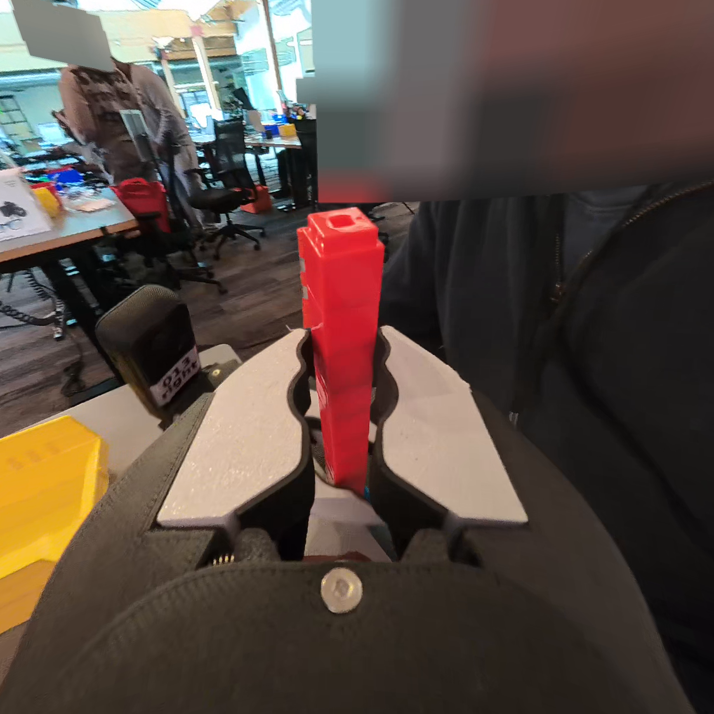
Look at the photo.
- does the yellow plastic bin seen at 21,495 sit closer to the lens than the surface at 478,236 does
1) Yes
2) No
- 2
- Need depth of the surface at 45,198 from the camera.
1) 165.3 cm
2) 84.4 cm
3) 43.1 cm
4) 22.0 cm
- 1
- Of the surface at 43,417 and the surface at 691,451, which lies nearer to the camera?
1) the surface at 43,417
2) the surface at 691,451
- 2
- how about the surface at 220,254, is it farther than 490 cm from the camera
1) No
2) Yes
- 1
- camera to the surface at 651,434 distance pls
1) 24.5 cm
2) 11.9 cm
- 1
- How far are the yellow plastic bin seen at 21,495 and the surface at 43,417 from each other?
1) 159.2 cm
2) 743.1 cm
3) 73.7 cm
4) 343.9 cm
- 1
